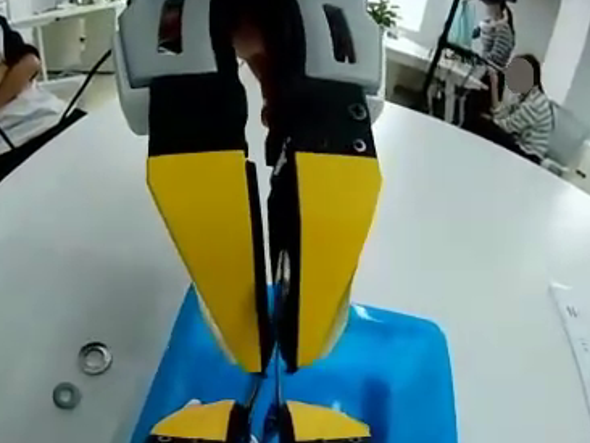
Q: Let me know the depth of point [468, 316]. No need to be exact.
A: That's 24 cm.
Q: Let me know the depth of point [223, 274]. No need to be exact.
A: That's 6 cm.
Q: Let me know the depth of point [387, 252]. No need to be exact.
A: That's 27 cm.
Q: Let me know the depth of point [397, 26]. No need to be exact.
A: That's 257 cm.
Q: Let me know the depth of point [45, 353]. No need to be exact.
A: That's 14 cm.
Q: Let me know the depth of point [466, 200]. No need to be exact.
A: That's 39 cm.
